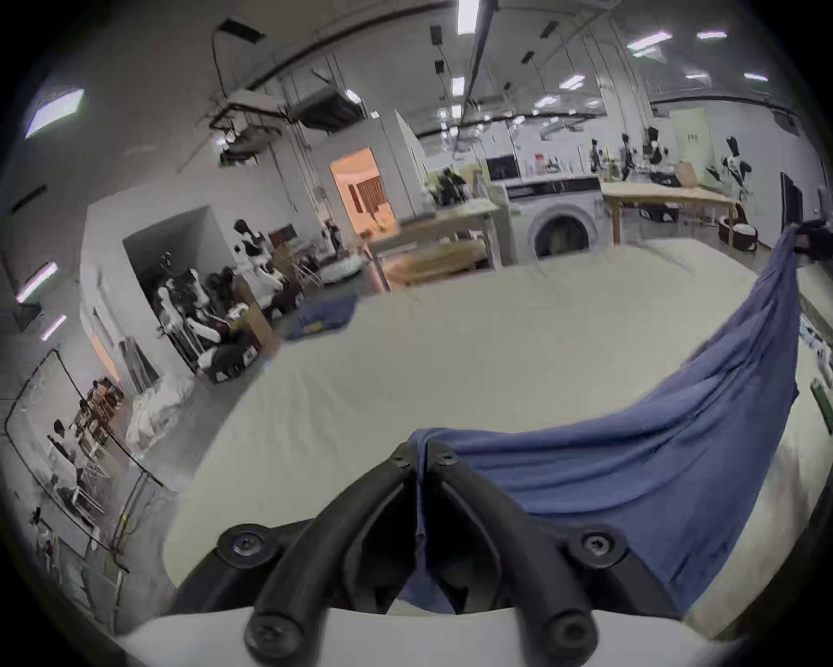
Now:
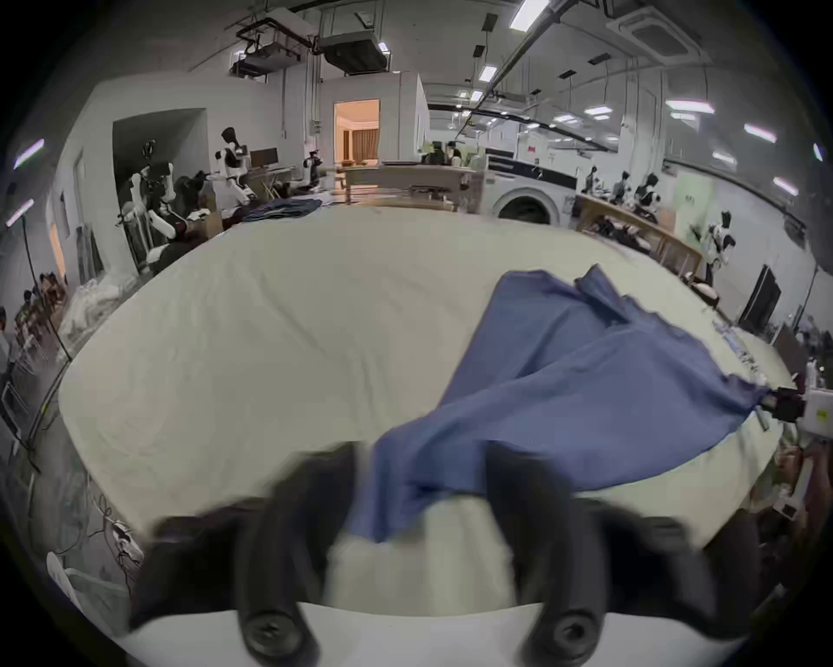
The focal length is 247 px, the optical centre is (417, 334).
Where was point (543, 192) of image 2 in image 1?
[570, 204]
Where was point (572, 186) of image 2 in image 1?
[596, 188]
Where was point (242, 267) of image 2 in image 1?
[307, 431]
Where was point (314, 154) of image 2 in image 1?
[329, 222]
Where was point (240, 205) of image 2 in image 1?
[275, 291]
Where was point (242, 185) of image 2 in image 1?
[271, 270]
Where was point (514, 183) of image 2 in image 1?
[539, 206]
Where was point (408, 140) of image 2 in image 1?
[411, 178]
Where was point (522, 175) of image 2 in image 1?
[543, 194]
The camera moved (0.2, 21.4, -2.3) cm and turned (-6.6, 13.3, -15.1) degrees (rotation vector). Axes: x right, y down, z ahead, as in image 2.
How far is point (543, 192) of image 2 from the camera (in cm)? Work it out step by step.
Same point in image 1: (570, 204)
Lens distortion: too large to triangulate
Estimated depth ≈ 117.2 cm
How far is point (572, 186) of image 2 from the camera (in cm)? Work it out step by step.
Same point in image 1: (596, 188)
Lens distortion: too large to triangulate
Estimated depth ≈ 112.2 cm
